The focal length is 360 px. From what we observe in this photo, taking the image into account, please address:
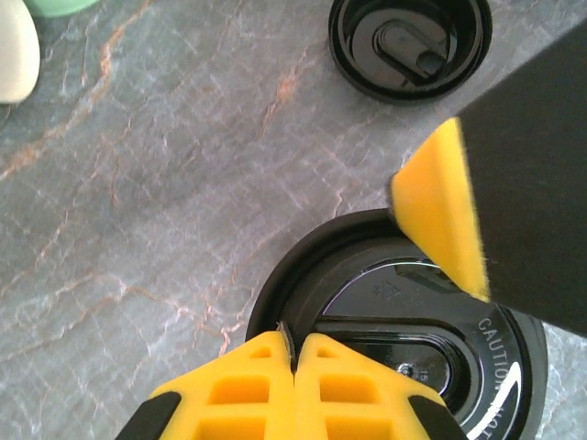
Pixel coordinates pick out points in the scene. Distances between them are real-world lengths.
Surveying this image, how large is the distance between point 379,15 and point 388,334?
20.0 centimetres

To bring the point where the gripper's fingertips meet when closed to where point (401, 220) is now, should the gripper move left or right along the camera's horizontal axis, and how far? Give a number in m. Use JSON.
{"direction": "right", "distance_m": 0.029}

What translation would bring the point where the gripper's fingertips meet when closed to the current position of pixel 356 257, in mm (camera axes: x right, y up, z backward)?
(18, 24, -9)

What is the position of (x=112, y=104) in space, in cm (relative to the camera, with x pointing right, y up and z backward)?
(-10.9, 7.2, -22.1)

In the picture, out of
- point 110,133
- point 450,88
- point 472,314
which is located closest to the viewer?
point 472,314

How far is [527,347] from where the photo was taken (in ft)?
0.343

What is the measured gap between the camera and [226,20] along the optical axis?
224mm

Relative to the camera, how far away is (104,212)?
217 millimetres

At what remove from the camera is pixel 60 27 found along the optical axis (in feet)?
0.734

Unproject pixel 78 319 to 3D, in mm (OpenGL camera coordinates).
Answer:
(-126, -59, -213)

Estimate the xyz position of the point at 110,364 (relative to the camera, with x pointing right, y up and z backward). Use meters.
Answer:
(-0.106, -0.085, -0.212)

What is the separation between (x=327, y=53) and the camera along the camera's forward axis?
0.733ft

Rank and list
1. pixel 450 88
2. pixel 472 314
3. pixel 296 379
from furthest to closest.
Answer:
pixel 450 88 > pixel 472 314 > pixel 296 379

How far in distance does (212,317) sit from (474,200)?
0.179 metres

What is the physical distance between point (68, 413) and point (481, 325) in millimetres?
229

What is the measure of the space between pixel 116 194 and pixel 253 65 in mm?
115

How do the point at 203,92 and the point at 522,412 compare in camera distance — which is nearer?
the point at 522,412

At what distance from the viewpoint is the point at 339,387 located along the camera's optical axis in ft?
0.238

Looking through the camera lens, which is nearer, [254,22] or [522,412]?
[522,412]

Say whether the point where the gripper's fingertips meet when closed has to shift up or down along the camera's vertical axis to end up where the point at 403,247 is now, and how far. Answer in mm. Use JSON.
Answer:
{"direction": "up", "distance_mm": 27}

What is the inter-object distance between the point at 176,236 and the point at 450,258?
175 mm

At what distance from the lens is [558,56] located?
0.052 metres

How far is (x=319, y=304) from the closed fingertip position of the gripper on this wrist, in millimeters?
15

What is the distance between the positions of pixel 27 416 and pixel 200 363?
10.6 centimetres

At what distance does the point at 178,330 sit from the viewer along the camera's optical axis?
21.3 cm

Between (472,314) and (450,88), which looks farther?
(450,88)

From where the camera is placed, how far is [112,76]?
0.222m
